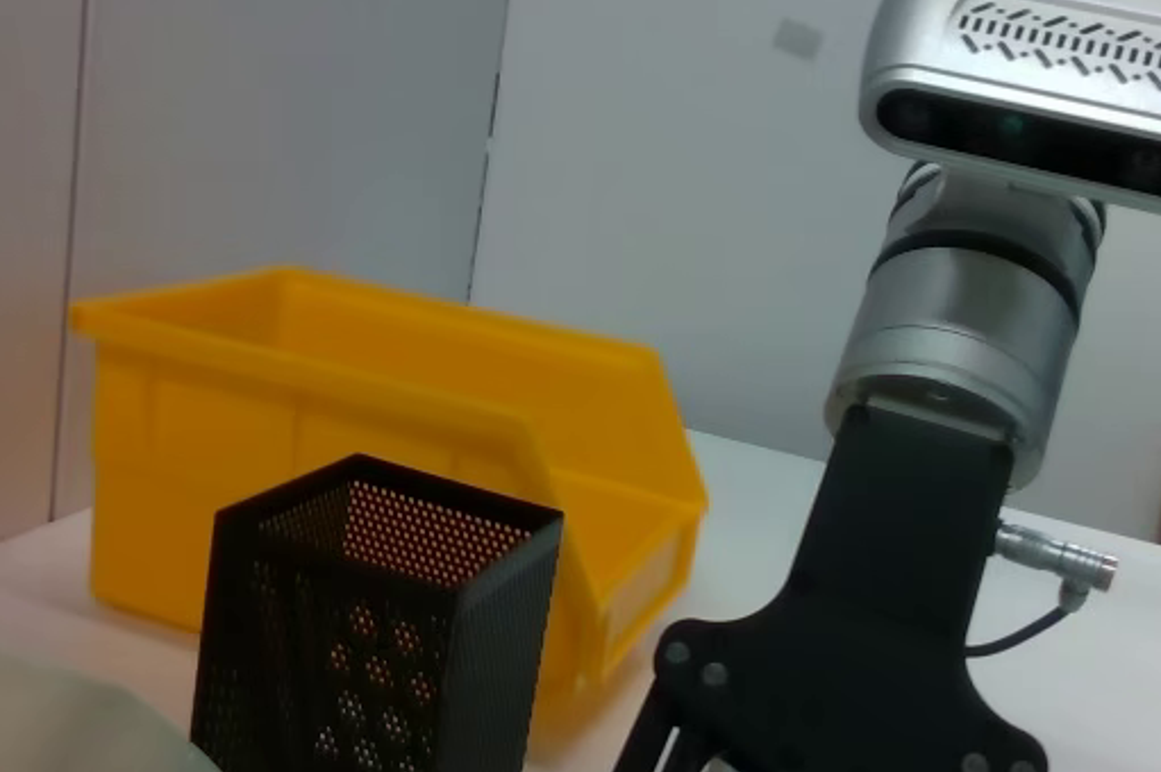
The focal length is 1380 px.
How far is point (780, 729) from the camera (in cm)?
31.6
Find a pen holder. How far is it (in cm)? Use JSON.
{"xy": [371, 686], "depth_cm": 35.5}
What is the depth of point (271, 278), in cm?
62.5
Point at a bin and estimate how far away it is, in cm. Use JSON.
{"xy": [353, 409], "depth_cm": 48.1}
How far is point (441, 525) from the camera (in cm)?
41.9
